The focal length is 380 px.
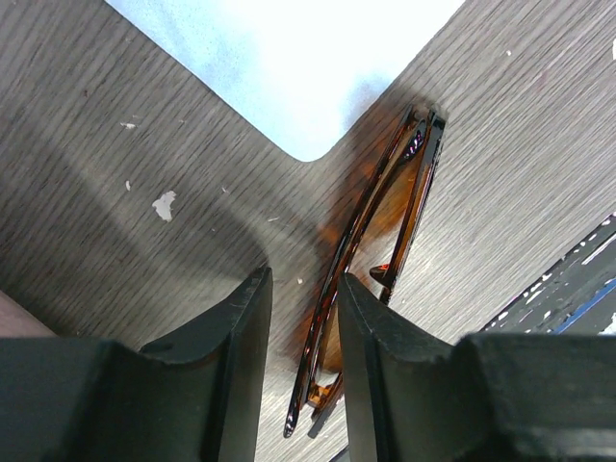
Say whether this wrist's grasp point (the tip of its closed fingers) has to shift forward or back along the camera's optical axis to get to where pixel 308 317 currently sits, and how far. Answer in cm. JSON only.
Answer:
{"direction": "forward", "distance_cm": 2.1}

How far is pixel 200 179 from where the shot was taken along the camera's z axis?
122mm

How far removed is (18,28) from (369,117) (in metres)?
0.099

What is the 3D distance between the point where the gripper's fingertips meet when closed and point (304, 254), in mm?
8

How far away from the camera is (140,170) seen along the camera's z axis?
114 millimetres

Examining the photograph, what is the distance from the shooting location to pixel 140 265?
0.427ft

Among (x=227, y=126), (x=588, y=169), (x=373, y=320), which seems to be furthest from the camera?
(x=588, y=169)

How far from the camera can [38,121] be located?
9.9cm

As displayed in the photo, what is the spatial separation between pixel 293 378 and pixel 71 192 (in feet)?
0.435

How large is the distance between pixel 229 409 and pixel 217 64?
0.290 feet

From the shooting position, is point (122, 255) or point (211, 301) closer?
point (122, 255)

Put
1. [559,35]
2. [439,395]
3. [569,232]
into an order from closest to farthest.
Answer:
[439,395] < [559,35] < [569,232]

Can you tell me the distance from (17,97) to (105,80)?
21 mm

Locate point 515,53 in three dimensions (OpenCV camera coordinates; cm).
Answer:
(7.5, -6.5, 13.6)

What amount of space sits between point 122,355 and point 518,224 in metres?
0.194

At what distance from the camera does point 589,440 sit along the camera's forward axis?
0.097ft

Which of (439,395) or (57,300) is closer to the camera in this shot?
(439,395)

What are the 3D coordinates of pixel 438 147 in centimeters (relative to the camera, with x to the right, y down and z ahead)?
(4.6, -3.0, 13.4)

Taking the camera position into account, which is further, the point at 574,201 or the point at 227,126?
the point at 574,201

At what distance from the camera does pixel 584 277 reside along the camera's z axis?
0.234 metres

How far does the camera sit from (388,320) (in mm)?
91

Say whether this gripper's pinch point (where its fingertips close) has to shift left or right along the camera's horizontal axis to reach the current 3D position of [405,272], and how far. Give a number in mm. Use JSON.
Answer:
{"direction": "right", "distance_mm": 48}

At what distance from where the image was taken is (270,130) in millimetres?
120

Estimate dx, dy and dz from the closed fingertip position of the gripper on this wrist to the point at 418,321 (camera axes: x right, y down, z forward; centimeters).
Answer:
(6.1, 3.1, 5.2)

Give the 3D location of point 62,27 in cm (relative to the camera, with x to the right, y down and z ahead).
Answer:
(-6.0, -5.0, 9.1)

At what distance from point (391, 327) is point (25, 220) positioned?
0.108 meters

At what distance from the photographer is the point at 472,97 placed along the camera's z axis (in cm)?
14.0
